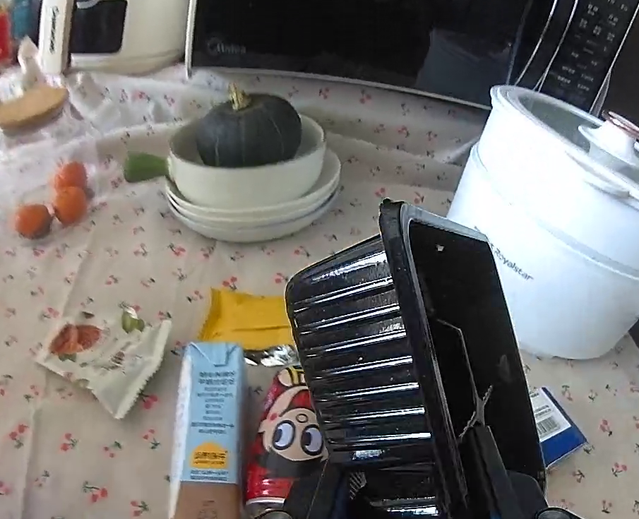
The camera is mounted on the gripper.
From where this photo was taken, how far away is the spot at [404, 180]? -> About 53.2cm
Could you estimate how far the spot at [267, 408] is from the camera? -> About 23.1cm
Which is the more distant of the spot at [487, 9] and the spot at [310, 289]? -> The spot at [487, 9]
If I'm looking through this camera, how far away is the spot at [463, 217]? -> About 36.1cm
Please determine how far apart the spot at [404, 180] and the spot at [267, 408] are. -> About 37.5cm
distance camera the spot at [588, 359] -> About 34.7cm
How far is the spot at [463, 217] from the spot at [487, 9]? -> About 23.1cm
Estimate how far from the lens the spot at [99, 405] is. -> About 26.5cm
